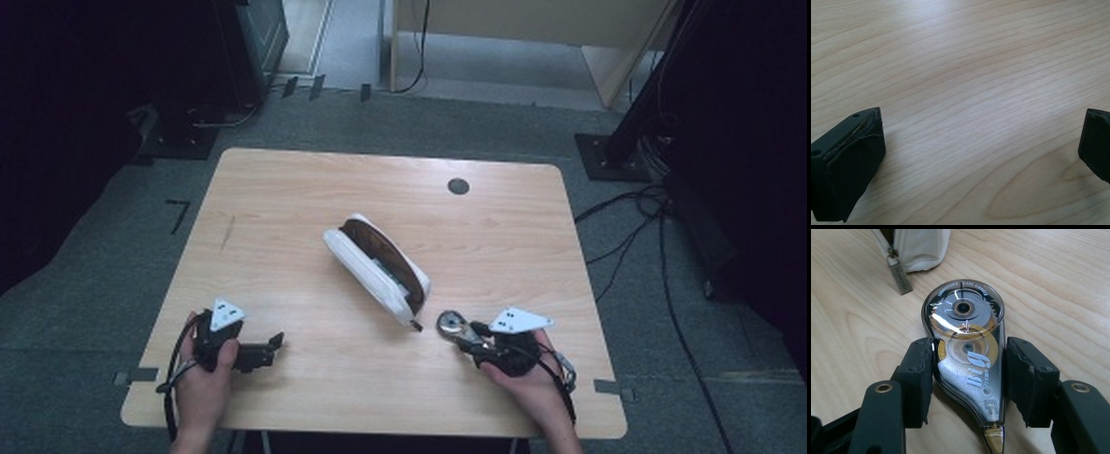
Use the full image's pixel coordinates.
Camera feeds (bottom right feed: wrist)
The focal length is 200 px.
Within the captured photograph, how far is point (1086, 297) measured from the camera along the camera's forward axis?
139 mm

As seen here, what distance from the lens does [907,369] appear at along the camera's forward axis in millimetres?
70

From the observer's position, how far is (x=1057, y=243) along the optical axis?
172 mm

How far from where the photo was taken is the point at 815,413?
0.11 metres

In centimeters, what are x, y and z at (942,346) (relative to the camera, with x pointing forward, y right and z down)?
(9.4, -0.9, 0.2)

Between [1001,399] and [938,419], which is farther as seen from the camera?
[938,419]

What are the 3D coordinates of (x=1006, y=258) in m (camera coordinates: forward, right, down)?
(0.166, 0.037, -0.067)

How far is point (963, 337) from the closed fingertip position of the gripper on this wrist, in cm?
1.9

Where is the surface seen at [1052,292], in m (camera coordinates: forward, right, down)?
(0.143, 0.064, -0.034)

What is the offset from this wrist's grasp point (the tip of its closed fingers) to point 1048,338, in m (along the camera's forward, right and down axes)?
(0.011, 0.048, -0.008)

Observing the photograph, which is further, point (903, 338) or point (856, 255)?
point (856, 255)

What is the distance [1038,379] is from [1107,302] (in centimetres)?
10.4

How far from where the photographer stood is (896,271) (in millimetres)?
146

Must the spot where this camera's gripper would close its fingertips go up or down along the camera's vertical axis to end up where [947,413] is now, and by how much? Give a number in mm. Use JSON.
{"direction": "down", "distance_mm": 30}

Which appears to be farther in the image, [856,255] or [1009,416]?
[856,255]

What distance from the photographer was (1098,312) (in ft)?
0.43

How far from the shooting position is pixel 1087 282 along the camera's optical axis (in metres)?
0.15

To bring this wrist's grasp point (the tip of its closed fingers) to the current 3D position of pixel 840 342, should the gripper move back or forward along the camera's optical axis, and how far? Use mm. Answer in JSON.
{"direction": "forward", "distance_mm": 18}

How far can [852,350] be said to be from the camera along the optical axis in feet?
0.42

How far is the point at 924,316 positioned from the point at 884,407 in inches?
2.35

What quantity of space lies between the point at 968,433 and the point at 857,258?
175mm

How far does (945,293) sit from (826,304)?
0.332 feet

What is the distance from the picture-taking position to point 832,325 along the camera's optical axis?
0.456 feet

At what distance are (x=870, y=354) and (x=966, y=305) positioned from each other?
0.222ft

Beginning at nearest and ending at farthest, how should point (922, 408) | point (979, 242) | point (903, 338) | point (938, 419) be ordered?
point (922, 408), point (938, 419), point (903, 338), point (979, 242)

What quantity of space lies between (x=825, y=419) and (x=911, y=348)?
0.07 m

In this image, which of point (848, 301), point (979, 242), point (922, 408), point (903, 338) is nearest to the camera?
point (922, 408)
